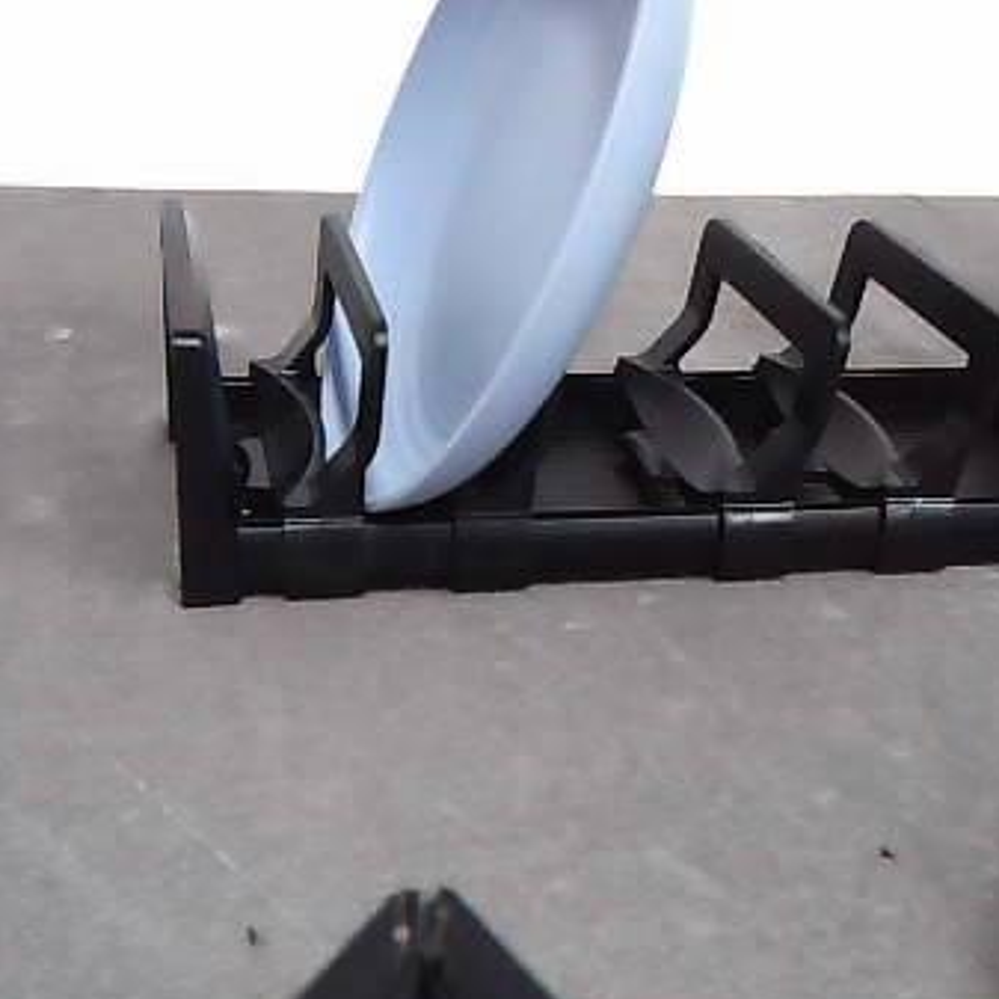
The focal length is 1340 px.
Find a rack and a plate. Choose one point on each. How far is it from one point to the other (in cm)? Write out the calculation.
Rack: at (798, 460), depth ≈ 40.9 cm
Plate: at (502, 208), depth ≈ 41.6 cm
Offset in the image plane ≈ 11.9 cm
Depth offset = 41.6 - 40.9 = 0.7 cm
Distance = sqrt(offset in the image plane^2 + depth offset^2) = sqrt(11.9^2 + 0.7^2) = 11.9 cm
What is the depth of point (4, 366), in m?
0.501
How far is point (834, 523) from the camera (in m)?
0.413
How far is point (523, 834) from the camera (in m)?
0.312
